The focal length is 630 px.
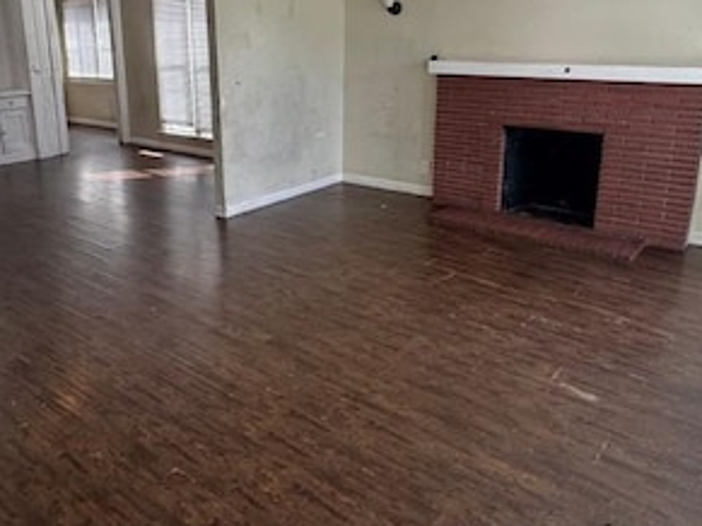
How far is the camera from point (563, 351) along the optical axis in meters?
3.28

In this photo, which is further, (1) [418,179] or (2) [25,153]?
(2) [25,153]

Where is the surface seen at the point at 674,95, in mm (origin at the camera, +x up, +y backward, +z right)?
(1190, -4469, 2211)

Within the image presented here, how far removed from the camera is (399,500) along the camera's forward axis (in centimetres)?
227

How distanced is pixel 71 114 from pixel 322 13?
5.53 meters

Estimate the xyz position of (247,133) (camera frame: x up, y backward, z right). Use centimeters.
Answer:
(114, -531, -92)

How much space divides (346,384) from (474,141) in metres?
3.08

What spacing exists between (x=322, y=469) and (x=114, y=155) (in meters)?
6.15

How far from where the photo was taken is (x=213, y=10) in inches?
186

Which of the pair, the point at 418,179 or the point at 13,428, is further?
the point at 418,179

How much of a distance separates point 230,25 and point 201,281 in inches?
87.7

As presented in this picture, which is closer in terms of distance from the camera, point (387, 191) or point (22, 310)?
point (22, 310)

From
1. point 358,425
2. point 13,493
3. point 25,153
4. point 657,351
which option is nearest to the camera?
point 13,493

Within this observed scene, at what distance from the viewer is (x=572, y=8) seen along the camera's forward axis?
476cm

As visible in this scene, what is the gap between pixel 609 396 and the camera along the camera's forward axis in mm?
2909

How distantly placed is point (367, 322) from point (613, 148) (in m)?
2.49

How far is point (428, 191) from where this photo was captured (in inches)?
236

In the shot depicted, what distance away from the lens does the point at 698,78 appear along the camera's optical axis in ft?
14.2

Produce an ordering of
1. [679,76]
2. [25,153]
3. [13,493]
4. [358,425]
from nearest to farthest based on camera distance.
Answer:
[13,493] → [358,425] → [679,76] → [25,153]

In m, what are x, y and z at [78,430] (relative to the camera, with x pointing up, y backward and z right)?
(-0.66, -2.54, -1.11)

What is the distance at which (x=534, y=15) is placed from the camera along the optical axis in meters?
4.94

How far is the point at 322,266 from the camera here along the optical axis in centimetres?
428

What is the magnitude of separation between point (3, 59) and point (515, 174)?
5971mm
